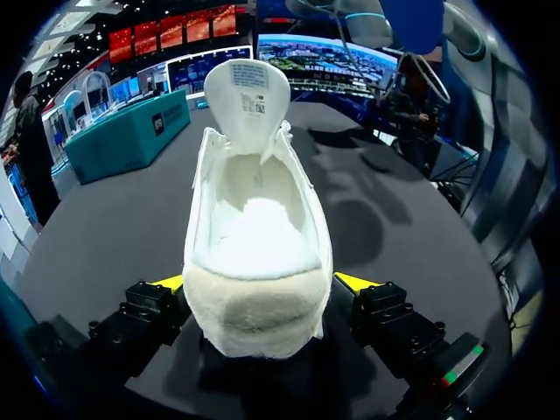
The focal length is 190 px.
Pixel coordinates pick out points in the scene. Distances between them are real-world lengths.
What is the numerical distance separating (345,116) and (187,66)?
470.1 cm

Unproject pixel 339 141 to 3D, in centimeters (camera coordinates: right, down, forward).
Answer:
(15.4, -16.4, 40.5)

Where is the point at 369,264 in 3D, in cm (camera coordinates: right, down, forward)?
(9.7, 5.6, 16.6)

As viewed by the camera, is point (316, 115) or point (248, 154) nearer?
point (248, 154)

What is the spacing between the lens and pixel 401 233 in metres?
0.194

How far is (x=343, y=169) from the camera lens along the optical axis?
0.303 metres

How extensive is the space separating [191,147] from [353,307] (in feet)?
1.469

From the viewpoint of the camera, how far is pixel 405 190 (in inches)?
10.25

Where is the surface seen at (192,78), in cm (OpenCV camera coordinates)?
(-203.8, -324.4, 337.9)

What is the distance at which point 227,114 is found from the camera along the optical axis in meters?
0.146

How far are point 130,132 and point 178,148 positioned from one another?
14.1cm

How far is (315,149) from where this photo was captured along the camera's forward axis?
366 mm

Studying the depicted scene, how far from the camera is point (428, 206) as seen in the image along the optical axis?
227 millimetres

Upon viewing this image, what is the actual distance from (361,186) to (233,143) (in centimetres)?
20.1

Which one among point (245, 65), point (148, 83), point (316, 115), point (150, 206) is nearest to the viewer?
point (245, 65)

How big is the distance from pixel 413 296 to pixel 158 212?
333 millimetres

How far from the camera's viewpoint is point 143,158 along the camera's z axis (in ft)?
1.058

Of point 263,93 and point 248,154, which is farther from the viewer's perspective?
point 248,154

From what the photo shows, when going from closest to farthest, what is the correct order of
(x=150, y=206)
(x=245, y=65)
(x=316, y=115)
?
(x=245, y=65), (x=150, y=206), (x=316, y=115)

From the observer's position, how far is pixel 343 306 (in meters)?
0.083

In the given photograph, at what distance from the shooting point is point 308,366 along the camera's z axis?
0.318 ft

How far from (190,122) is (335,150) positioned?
542 millimetres

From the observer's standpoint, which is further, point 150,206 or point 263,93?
point 150,206
